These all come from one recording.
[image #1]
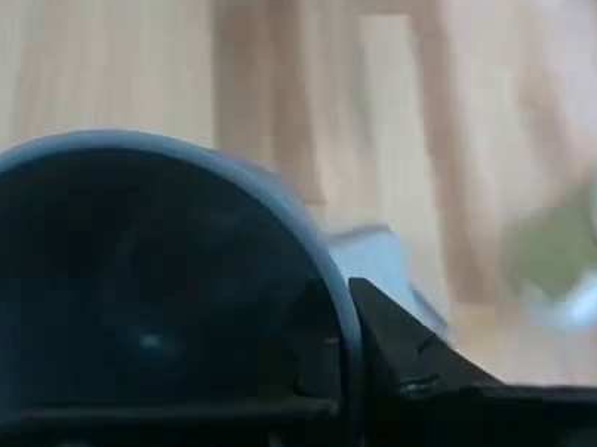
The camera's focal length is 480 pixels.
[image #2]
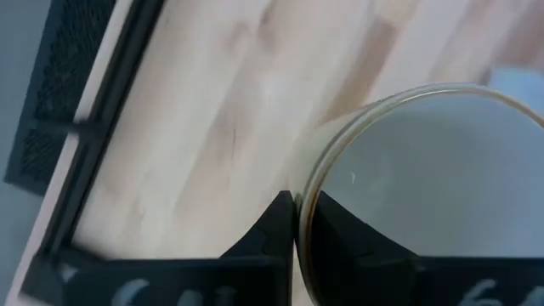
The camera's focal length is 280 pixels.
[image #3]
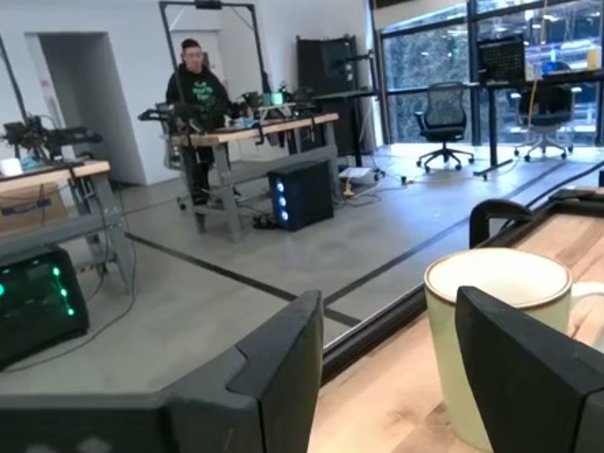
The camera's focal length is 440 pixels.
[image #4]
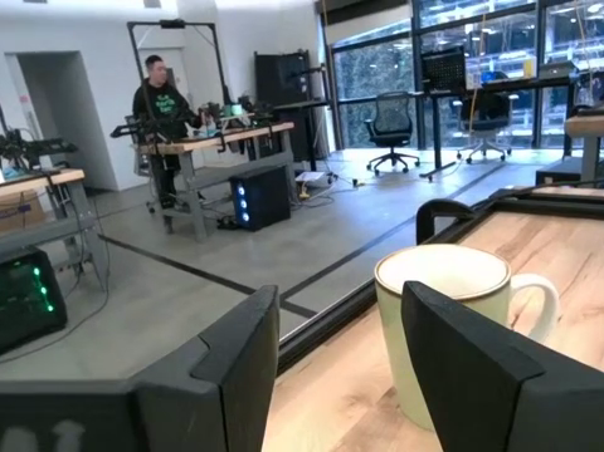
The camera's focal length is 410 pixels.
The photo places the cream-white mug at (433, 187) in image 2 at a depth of 4.8 inches.
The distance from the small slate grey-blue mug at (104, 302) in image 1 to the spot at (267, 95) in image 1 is 12.0 inches.
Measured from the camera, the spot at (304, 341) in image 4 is 16.4 inches away.
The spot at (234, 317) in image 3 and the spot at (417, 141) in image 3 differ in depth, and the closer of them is the spot at (234, 317) in image 3.
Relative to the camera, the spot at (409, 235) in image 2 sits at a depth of 4.9 inches.
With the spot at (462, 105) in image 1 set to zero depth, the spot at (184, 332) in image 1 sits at -11.2 inches.
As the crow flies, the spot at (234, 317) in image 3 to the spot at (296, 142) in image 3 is 68.7 inches.
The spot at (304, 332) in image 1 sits 3.1 inches from the camera.
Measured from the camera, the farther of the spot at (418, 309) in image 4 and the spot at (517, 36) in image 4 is the spot at (517, 36) in image 4.
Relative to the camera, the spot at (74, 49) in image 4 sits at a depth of 183.0 inches.
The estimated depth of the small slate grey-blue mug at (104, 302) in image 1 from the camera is 5.4 inches.
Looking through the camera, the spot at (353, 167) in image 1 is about 15.7 inches away.
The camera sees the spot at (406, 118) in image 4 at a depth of 187.1 inches.
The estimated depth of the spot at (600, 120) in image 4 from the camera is 68.4 inches.
